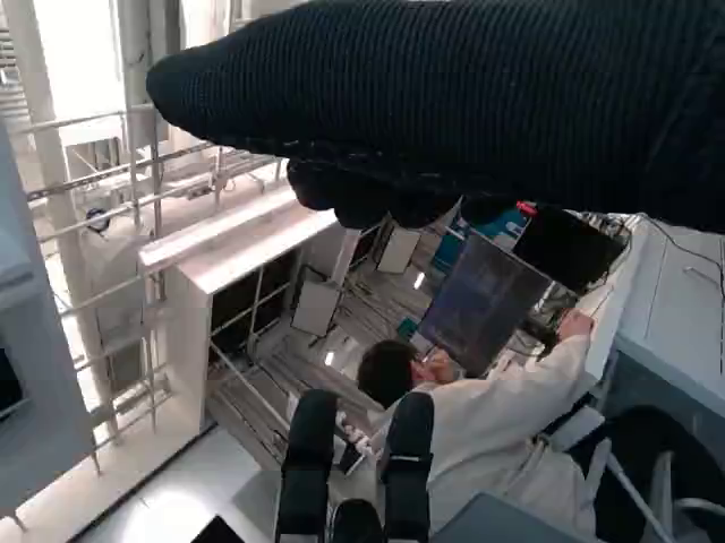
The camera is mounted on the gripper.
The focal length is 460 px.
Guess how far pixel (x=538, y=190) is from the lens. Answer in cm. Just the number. 6.1
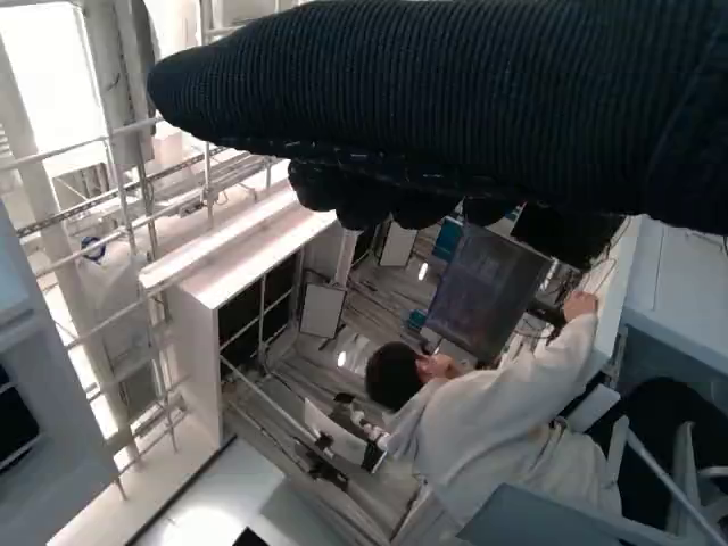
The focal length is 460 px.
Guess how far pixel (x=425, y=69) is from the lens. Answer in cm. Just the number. 6.2
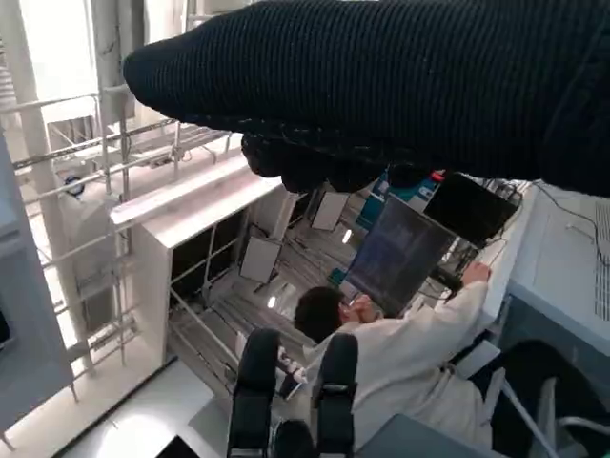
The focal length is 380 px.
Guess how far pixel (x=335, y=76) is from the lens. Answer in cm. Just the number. 6.5
